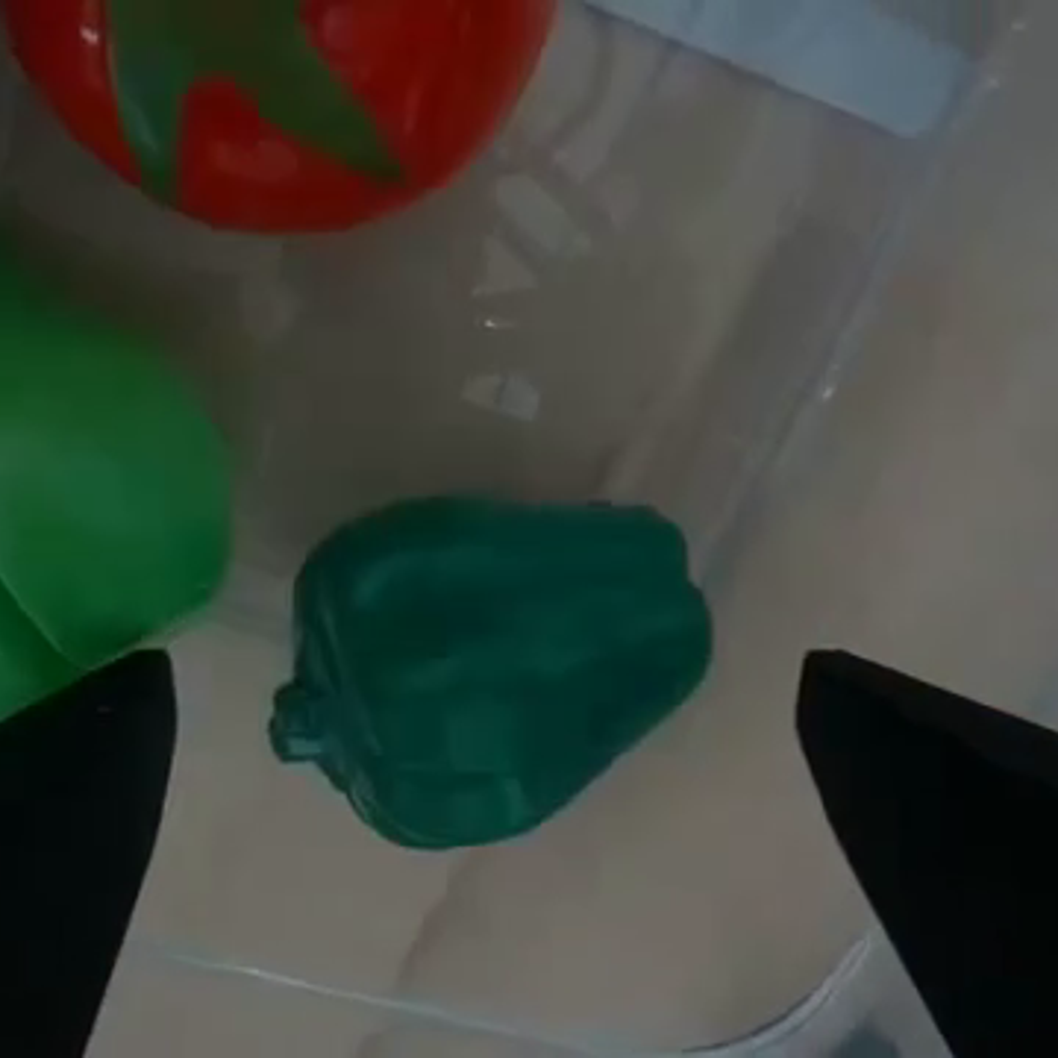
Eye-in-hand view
Of the red tomato and the dark green pepper, which has the smaller depth? The red tomato
Looking at the picture, what's the actual width of the dark green pepper? About 54 mm
